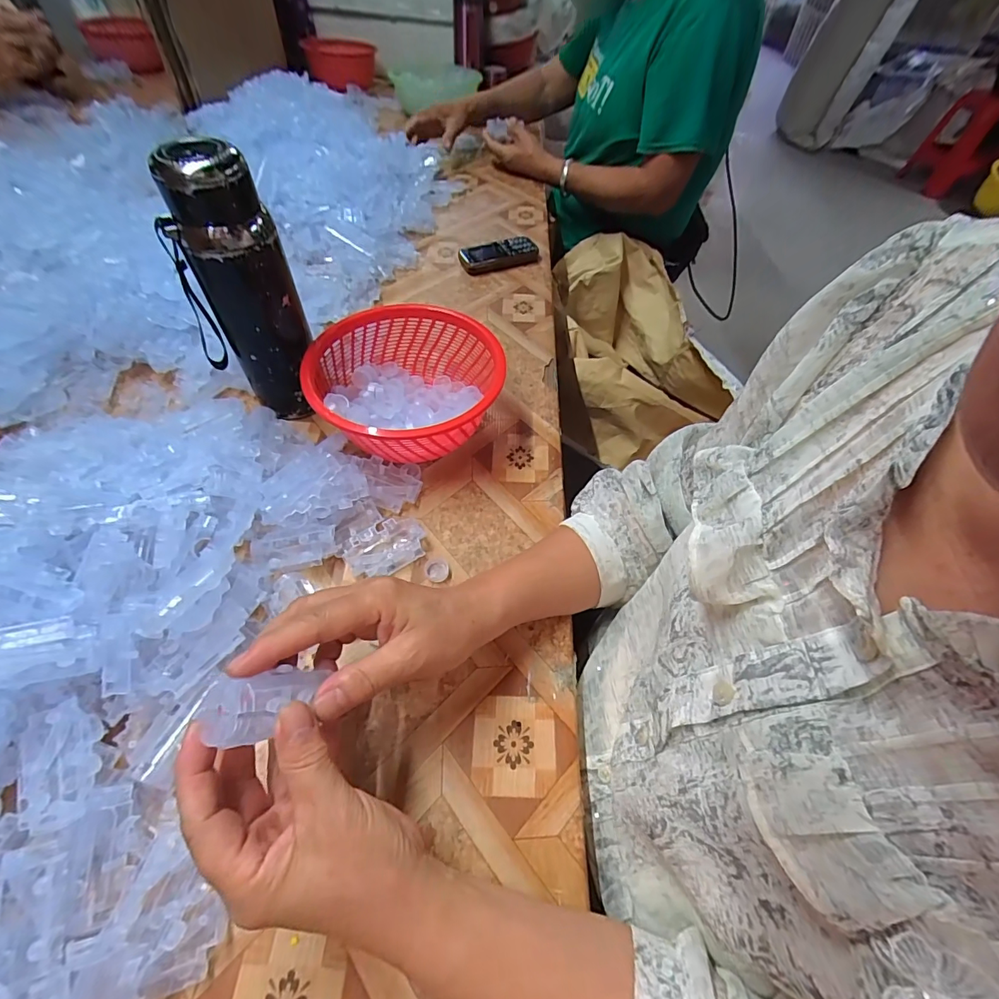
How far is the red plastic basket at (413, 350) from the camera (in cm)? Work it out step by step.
Edge pixels: (299, 377), (506, 377)
Physical span: about 20.6 cm
Span in the image = 506 - 299 = 207 px
Focal length: about 460 px
Depth = focal length * physical span / span in the image = 460 * 20.6 / 207 = 45.8 cm
